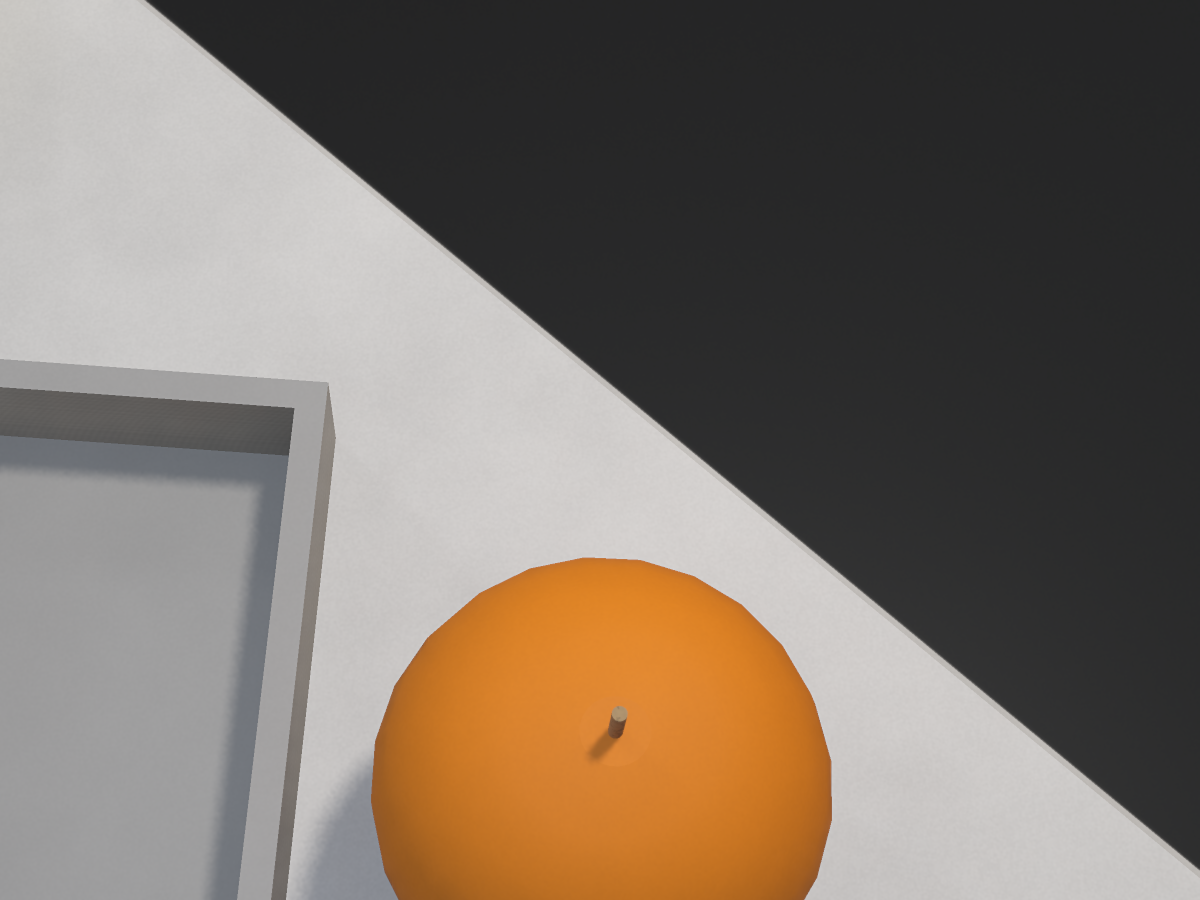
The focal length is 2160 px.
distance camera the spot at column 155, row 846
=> 40.6 cm.
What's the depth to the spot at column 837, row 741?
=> 42.5 cm.
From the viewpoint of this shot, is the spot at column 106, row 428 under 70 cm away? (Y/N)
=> Y.
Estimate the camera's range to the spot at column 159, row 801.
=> 41.0 cm.
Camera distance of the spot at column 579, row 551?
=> 43.8 cm.
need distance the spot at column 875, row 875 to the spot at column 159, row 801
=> 13.8 cm.
